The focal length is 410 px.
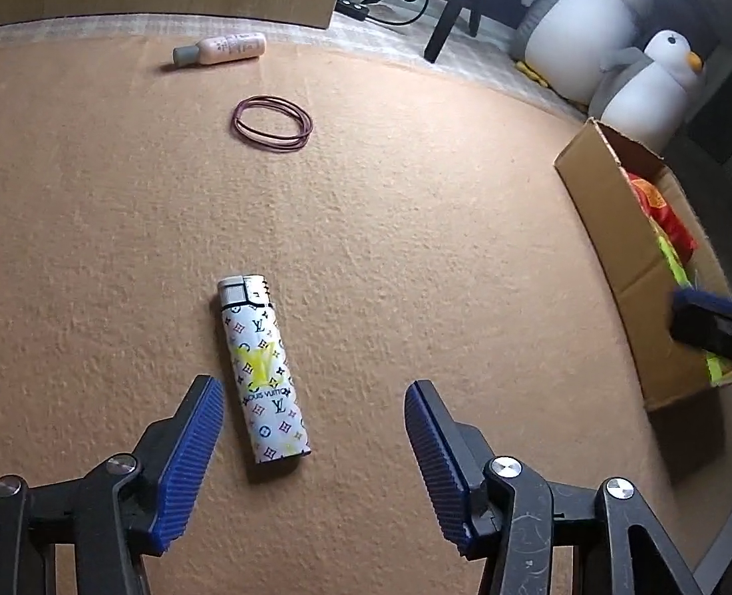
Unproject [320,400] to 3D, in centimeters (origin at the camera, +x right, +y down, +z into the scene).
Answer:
(-2.0, 4.7, 17.9)

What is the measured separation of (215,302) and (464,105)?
31.1 cm

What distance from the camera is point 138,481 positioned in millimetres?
70

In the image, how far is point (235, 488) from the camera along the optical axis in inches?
5.81

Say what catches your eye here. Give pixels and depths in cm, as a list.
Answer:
- patterned lighter [263, 371]: 16.4 cm
- table [46, 256]: 15.4 cm
- small pink bottle [222, 50]: 25.3 cm

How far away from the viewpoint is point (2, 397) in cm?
11.9

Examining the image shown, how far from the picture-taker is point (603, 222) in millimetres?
317

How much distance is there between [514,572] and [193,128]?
26.4cm

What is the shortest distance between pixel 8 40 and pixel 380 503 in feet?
1.486

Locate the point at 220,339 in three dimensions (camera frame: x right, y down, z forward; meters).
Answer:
(-0.064, 0.019, 0.174)

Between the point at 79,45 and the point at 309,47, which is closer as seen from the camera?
the point at 79,45

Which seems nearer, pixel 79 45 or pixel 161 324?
pixel 161 324

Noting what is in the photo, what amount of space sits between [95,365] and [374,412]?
12.8 cm

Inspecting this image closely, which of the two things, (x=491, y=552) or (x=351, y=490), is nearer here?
(x=491, y=552)

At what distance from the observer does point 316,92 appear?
285 mm

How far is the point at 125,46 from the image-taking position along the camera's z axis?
24.1 cm

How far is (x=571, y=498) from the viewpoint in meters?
0.075

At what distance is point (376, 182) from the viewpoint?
25.8cm
